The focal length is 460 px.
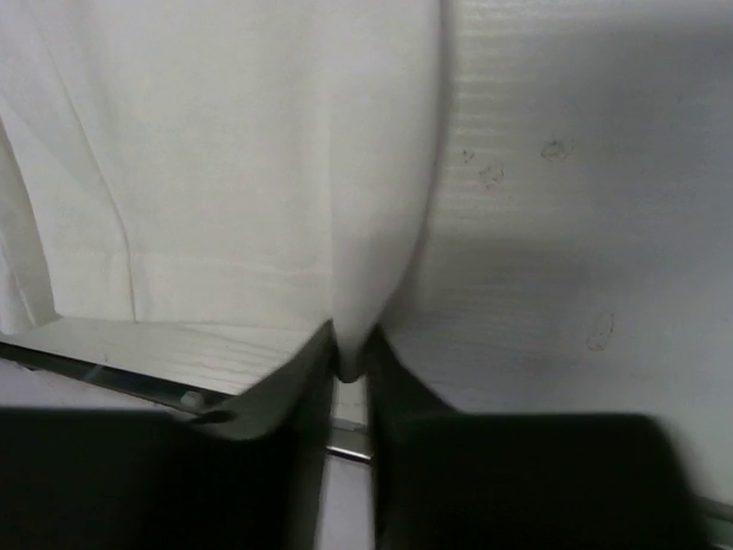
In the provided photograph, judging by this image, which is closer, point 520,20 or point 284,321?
point 520,20

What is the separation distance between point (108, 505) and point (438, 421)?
0.074ft

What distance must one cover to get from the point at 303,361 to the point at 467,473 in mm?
78

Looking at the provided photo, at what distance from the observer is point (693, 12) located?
3.23 inches

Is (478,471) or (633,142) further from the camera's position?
(633,142)

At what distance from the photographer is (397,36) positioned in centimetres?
10.0

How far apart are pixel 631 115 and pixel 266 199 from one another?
9.3cm

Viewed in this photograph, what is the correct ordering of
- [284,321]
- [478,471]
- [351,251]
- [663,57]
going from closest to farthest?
[478,471], [663,57], [351,251], [284,321]

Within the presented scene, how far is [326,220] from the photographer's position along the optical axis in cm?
13.1

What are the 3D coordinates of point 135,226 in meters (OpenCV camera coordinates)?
(-0.078, -0.016, 0.157)

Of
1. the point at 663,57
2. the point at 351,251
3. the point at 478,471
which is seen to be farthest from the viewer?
the point at 351,251

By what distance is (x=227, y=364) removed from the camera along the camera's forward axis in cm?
18.1

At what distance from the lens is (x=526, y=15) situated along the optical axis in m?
0.091

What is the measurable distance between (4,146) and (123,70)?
6.6cm

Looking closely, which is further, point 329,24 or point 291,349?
point 291,349

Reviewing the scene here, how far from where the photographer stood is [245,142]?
4.98 inches

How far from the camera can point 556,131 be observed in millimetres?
99

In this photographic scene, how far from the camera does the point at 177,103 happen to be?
5.02 inches

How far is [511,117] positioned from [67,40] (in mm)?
123

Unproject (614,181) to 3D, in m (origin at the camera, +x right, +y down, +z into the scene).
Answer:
(0.054, -0.020, 0.100)

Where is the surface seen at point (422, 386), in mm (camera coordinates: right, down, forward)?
(11, 22, 92)

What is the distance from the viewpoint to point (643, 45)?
8.7 cm

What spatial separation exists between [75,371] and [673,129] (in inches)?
10.05
